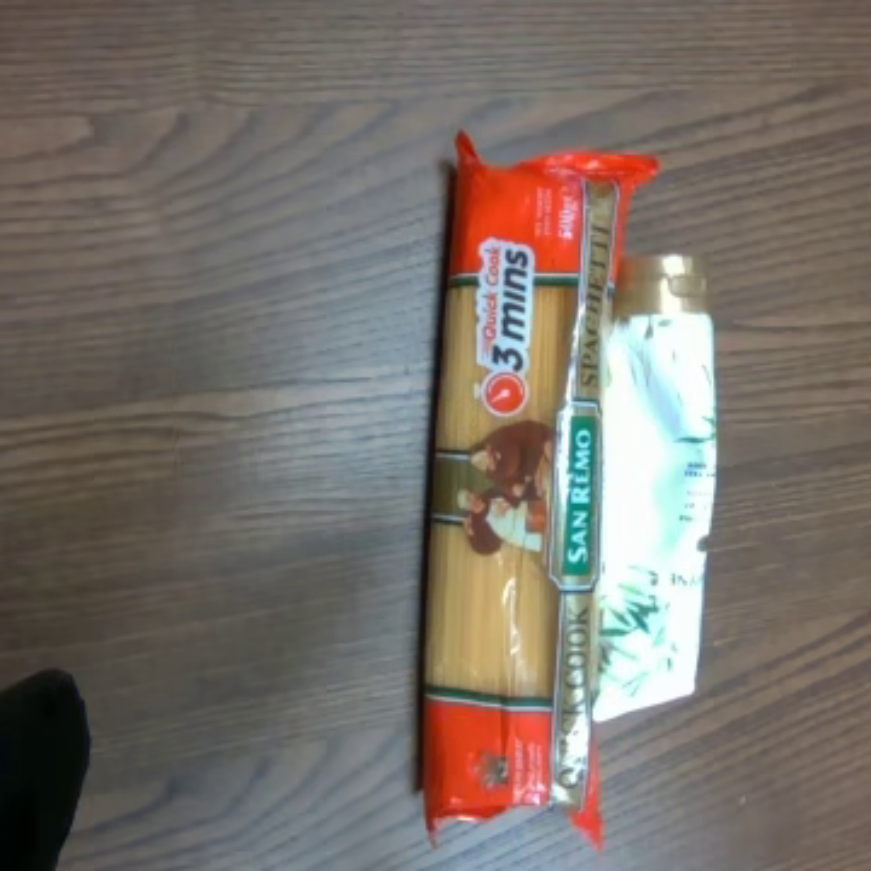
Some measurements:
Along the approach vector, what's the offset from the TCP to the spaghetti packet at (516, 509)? 0.216 m
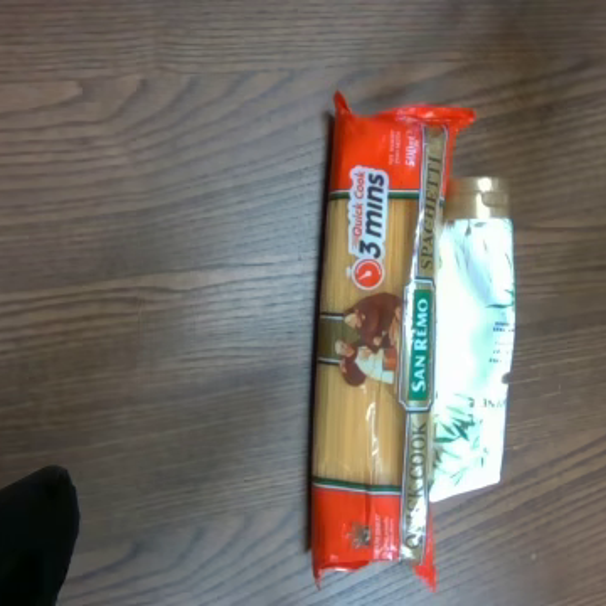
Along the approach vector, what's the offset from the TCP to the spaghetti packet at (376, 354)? 0.216 m
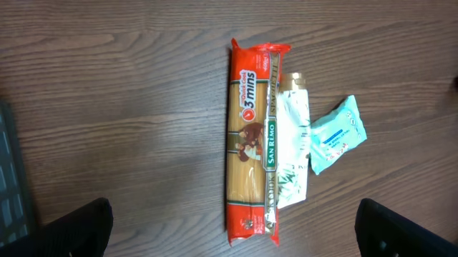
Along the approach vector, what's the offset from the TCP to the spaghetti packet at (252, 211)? 0.180 m
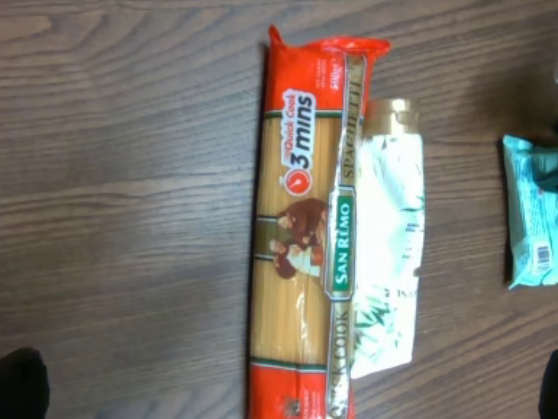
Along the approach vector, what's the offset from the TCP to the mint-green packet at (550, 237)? 0.282 m
